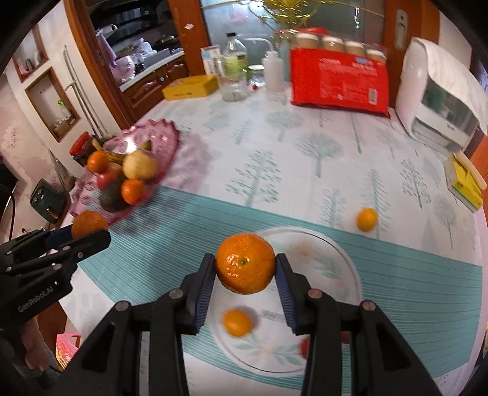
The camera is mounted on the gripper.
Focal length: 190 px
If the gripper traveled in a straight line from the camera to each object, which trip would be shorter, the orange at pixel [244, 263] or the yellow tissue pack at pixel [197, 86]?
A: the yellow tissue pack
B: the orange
B
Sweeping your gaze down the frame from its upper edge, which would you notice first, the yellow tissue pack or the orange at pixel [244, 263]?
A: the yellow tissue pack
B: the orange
A
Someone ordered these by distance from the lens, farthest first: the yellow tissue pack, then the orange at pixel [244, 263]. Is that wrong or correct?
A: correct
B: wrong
A
